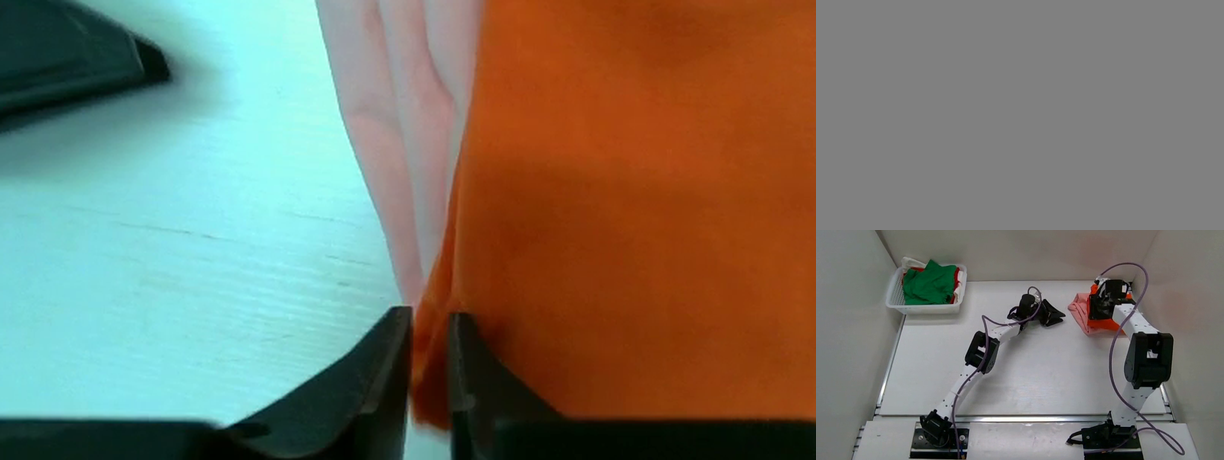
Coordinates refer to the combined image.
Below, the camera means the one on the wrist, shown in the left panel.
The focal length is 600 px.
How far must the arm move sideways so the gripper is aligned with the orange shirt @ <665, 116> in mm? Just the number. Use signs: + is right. 65
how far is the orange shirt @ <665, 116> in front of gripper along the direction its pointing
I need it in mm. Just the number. 55
